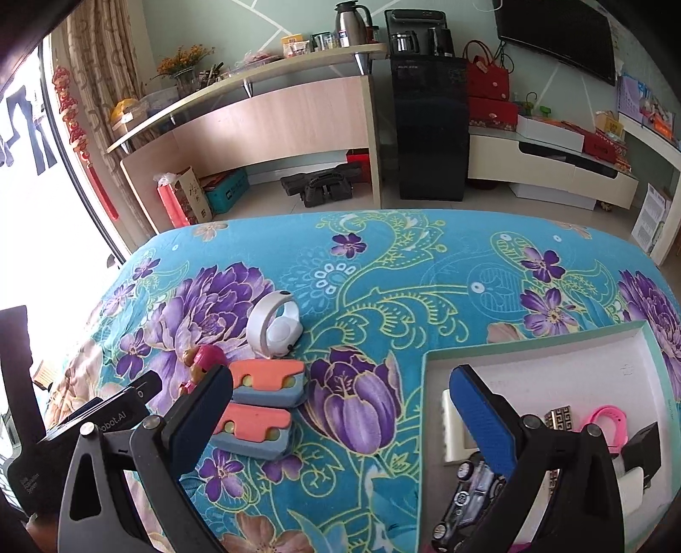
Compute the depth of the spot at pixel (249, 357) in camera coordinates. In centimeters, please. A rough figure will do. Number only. 24
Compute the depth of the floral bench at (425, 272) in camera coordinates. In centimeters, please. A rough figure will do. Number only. 27
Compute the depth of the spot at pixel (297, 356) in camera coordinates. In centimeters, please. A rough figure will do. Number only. 23
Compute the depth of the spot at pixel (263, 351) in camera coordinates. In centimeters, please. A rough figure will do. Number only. 22
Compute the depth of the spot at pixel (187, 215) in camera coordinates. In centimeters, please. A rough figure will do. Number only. 118
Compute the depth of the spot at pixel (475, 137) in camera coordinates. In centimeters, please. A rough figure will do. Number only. 90
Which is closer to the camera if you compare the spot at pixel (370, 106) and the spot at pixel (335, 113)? spot at pixel (370, 106)
